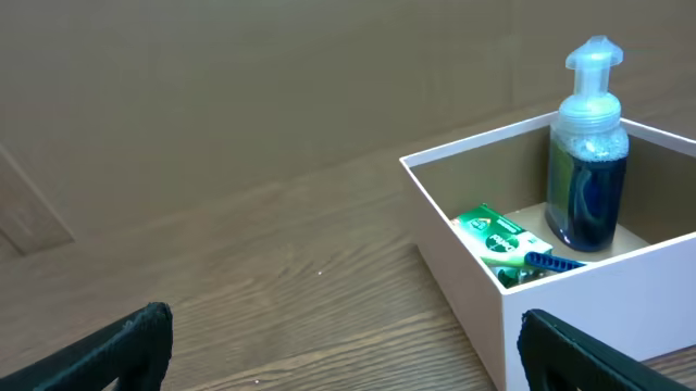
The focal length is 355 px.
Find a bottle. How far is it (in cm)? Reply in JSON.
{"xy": [588, 162], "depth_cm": 27.1}
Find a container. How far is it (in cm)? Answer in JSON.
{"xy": [564, 287], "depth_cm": 17.6}
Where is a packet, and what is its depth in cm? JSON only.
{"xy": [495, 235], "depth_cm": 31.8}
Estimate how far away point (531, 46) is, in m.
0.585
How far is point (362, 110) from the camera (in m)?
0.587
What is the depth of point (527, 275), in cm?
28.1
